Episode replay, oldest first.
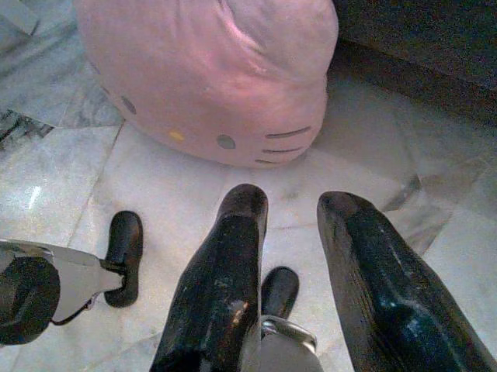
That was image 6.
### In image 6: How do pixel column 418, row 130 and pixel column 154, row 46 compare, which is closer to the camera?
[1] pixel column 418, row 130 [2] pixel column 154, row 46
2

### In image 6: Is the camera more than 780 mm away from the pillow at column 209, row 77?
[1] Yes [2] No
2

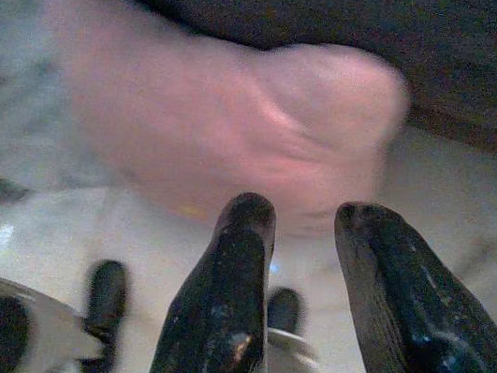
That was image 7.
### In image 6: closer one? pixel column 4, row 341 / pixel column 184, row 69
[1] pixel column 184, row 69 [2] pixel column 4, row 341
2

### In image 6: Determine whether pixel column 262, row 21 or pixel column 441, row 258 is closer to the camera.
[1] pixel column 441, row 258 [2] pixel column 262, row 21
2

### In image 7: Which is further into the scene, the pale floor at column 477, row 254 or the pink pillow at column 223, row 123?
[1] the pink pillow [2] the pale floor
2

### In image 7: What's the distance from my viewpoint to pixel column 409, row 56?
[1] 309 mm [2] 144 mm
1

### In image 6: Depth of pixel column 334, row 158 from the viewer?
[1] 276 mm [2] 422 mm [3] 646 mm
3

